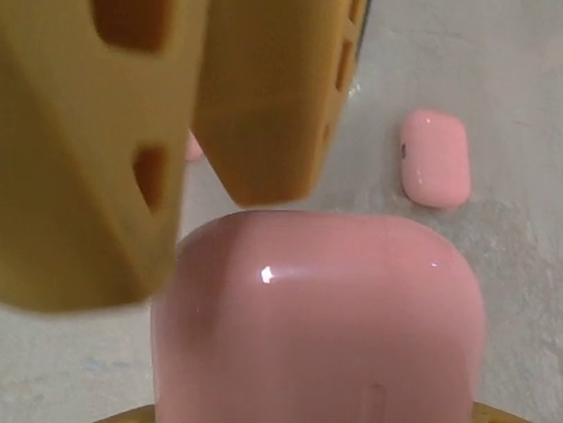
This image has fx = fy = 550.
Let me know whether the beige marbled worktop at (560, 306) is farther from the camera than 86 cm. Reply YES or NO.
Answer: NO
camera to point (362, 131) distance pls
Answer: about 32.5 cm
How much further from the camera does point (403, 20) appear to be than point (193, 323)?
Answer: about 30.0 cm
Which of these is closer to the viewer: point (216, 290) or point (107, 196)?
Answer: point (107, 196)
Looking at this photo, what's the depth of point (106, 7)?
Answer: about 4.6 cm
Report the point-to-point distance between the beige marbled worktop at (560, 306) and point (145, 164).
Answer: about 37.0 cm
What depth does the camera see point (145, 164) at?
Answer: about 5.0 cm
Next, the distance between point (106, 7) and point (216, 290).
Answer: about 3.3 cm
